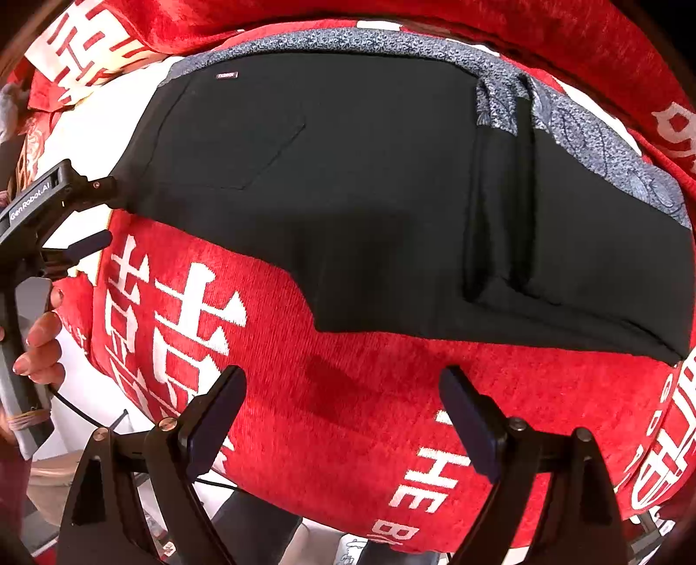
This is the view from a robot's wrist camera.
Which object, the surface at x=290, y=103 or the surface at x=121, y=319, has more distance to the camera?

The surface at x=121, y=319

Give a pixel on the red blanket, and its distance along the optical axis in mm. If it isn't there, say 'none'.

x=348, y=412, 162 millimetres

